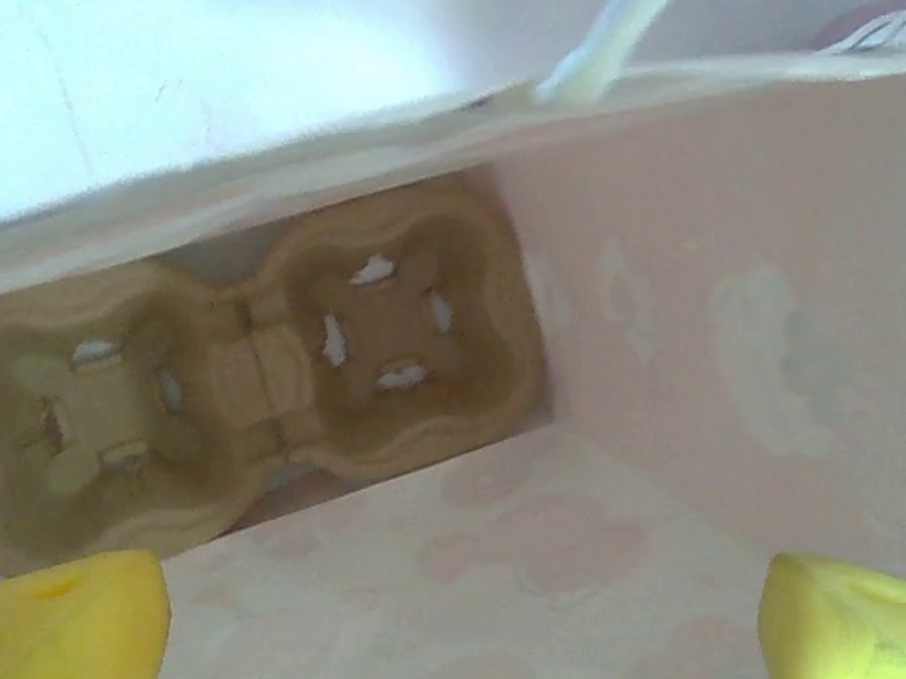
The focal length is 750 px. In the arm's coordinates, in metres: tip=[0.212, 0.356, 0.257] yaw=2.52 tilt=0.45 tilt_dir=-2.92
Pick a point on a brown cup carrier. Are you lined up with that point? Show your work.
Brown cup carrier: at (110, 408)
Going straight down, the gripper lands at: (301, 345)
Error right in the image ≈ -0.072 m
Error up in the image ≈ -0.025 m
Image right, in the arm's axes = (cos(yaw), sin(yaw)) = (cos(2.52), sin(2.52)) = (-0.813, 0.582)
Image up, in the arm's axes = (-sin(yaw), cos(yaw)) = (-0.582, -0.813)
Move = error right × image right + error up × image up = -0.072 × (-0.813, 0.582) + (-0.025) × (-0.582, -0.813) = (0.073, -0.022) m
New position = tip + move = (0.212, 0.356) + (0.073, -0.022) = (0.285, 0.334) m
Distance to move = √(0.073² + (-0.022)²) = 0.076 m
Lined up (within 0.02 m)? 0.076 ≥ 0.02, so no
